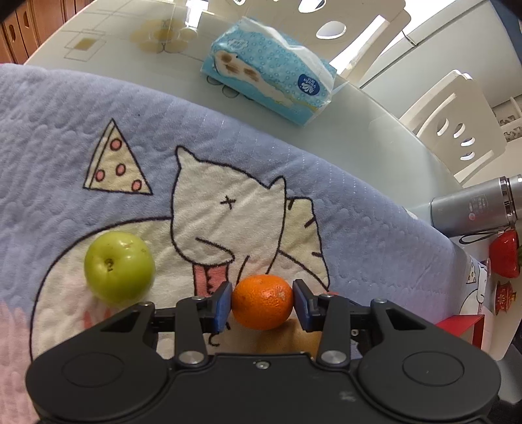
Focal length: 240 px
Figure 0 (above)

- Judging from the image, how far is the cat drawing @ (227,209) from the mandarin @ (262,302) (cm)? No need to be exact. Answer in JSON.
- {"value_cm": 8}
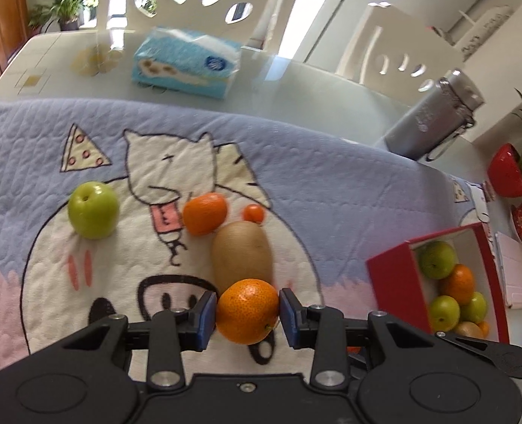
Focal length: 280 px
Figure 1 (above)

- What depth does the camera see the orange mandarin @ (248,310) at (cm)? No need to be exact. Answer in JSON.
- {"value_cm": 13}
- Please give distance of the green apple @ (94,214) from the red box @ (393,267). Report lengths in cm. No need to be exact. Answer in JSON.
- {"value_cm": 28}
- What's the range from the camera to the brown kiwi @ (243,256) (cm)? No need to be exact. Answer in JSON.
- {"value_cm": 21}
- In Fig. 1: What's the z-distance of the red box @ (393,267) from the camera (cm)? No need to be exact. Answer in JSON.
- {"value_cm": 26}
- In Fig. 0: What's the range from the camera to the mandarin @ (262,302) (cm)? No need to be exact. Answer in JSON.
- {"value_cm": 13}
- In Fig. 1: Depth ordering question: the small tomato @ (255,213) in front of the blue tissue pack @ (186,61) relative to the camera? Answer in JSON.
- {"value": true}
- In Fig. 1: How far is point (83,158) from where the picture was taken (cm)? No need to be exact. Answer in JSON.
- {"value_cm": 23}
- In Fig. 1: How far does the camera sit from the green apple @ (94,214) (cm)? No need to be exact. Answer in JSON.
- {"value_cm": 19}
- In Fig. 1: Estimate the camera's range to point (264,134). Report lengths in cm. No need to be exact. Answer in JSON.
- {"value_cm": 31}
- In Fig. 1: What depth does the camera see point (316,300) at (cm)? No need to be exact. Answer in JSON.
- {"value_cm": 26}
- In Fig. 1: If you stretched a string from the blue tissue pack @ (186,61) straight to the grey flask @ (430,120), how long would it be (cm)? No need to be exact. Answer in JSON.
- {"value_cm": 35}
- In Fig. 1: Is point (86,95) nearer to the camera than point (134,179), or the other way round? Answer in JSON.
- {"value": "point (134,179)"}
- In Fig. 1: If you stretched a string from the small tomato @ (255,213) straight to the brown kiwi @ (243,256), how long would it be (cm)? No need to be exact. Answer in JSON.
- {"value_cm": 6}
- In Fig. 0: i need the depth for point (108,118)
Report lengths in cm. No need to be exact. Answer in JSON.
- {"value_cm": 14}
